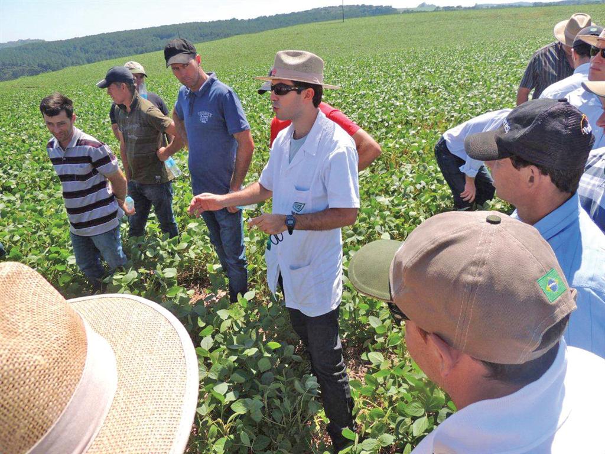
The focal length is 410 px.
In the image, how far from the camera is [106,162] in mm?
3066

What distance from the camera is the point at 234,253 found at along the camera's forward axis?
318cm

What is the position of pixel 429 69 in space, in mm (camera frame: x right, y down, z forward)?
(5479, -6807, 17781)

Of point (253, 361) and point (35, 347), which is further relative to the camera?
point (253, 361)

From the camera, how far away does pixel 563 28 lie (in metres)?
4.57

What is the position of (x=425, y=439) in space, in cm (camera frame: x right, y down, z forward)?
(26, 44, 86)

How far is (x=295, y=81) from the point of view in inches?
84.4

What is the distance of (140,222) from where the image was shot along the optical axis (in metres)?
4.05

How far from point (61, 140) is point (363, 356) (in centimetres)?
258

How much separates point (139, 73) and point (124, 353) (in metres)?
4.39

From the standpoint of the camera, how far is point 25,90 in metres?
32.3

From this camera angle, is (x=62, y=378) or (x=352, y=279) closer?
(x=62, y=378)

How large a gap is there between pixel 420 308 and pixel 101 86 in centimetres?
373

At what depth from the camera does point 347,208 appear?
1998mm

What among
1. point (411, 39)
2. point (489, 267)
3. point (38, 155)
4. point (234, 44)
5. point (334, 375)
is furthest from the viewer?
point (234, 44)

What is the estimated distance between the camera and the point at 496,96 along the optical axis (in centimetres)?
966

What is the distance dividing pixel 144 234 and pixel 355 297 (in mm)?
2308

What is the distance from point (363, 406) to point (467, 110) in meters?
7.62

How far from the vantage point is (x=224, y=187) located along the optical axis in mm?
3217

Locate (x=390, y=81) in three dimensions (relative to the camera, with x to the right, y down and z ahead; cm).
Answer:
(318, -528, 1492)

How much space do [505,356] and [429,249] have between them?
0.77 ft

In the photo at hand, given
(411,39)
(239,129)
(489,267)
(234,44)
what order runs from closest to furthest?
(489,267) < (239,129) < (411,39) < (234,44)

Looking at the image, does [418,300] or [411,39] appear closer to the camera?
[418,300]
